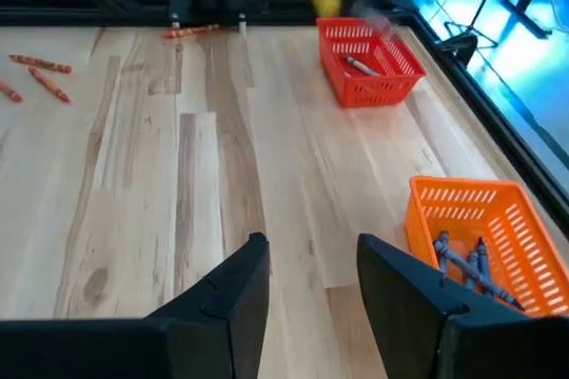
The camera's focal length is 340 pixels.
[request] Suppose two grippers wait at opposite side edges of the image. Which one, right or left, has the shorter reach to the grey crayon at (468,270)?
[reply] right
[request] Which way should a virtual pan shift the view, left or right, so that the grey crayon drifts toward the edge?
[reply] left
